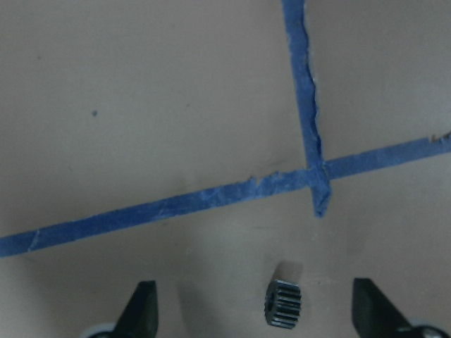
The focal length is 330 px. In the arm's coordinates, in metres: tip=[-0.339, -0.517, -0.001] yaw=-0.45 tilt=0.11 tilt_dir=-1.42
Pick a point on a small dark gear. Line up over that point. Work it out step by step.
Small dark gear: pixel (283, 303)
Spot straight below the gripper: (250, 278)
Gap right in the image ≈ 0.014 m
Gap up in the image ≈ -0.009 m
Image right, in the arm's axes = (cos(yaw), sin(yaw)) = (cos(-0.45), sin(-0.45)) = (0.900, -0.435)
Image up, in the arm's axes = (-sin(yaw), cos(yaw)) = (0.435, 0.900)
Move = gap right * image right + gap up * image up = 0.014 * (0.900, -0.435) + (-0.009) * (0.435, 0.900) = (0.009, -0.014) m
Target = tip + move = (-0.339, -0.517) + (0.009, -0.014) = (-0.330, -0.531) m
Length of the move = sqrt(0.009^2 + (-0.014)^2) = 0.017 m
Already lined up (within 0.02 m)? 0.017 < 0.02, so yes
